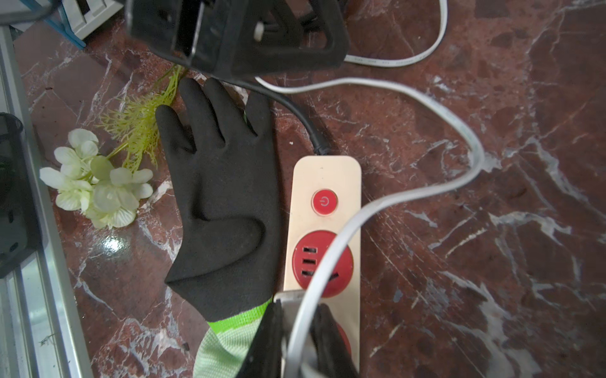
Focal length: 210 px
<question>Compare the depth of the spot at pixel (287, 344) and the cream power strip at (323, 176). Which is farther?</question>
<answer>the cream power strip at (323, 176)</answer>
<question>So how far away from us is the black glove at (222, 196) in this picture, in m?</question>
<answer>about 0.178 m</answer>
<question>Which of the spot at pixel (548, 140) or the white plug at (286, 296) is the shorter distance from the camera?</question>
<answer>the white plug at (286, 296)</answer>
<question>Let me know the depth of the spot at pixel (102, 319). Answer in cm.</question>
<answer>about 18.5 cm</answer>
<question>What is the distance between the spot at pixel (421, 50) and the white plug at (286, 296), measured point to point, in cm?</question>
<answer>about 21.1 cm</answer>
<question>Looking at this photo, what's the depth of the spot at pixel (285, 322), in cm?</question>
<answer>about 7.9 cm</answer>
